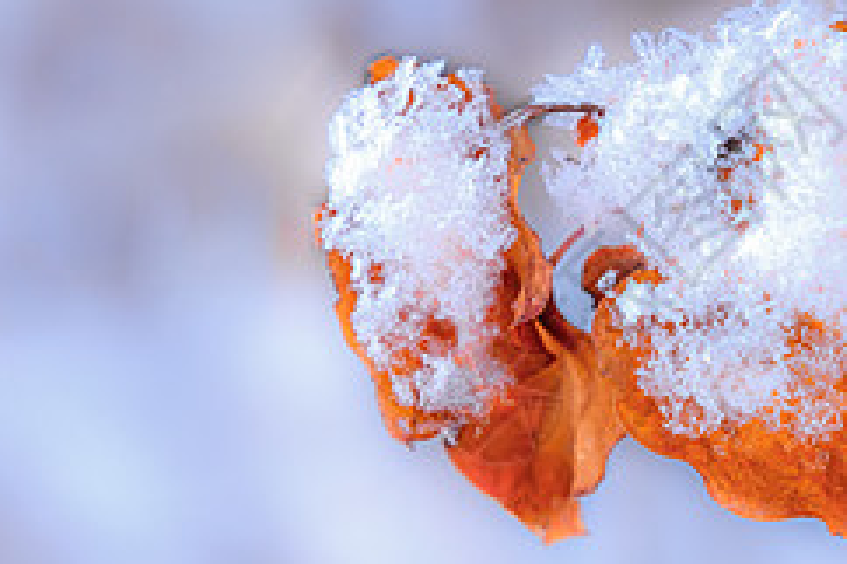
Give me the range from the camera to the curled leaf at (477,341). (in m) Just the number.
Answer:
0.144
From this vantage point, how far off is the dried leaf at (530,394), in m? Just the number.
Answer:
0.146
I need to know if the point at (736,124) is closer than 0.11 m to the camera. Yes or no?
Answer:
no
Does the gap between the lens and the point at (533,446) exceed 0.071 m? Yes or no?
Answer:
yes
